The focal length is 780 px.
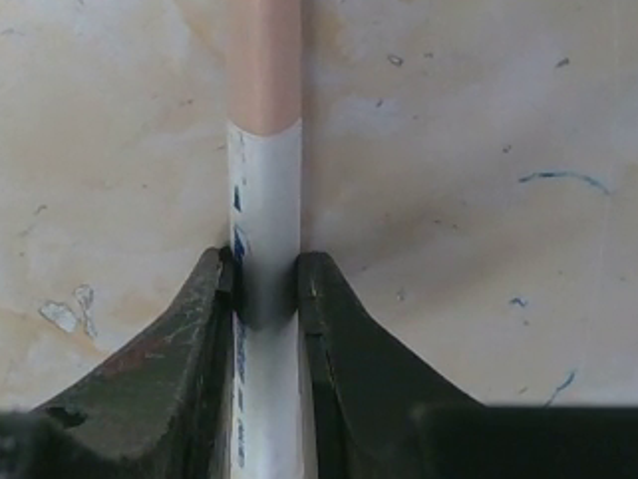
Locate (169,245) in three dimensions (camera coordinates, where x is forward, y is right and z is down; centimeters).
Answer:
(15.0, -2.9, 0.1)

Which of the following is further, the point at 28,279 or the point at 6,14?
the point at 28,279

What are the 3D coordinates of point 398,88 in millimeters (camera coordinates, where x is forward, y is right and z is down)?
(135, 14, -26)

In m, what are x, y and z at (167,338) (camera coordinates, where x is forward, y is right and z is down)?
(0.098, -0.019, 0.012)

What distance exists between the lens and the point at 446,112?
5.40 inches

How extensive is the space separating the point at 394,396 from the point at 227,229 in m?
0.074

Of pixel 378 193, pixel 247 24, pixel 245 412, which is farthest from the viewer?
pixel 245 412

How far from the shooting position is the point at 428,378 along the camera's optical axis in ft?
0.287

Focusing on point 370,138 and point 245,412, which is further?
point 245,412

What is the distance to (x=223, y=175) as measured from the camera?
143mm

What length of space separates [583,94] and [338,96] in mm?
43

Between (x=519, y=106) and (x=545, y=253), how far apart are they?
32mm

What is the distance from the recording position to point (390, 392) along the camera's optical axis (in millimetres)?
82

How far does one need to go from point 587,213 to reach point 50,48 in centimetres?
10.2

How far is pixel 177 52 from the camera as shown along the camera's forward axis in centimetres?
13.0

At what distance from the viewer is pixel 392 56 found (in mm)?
132

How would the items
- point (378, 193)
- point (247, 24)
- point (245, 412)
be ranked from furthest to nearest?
1. point (245, 412)
2. point (378, 193)
3. point (247, 24)

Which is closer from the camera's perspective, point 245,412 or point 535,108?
point 535,108

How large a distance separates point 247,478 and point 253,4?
0.105 m

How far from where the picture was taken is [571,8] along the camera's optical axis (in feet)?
0.420

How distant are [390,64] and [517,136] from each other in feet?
0.089

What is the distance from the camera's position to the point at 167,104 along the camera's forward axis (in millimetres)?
135

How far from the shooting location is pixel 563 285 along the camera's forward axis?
0.515ft
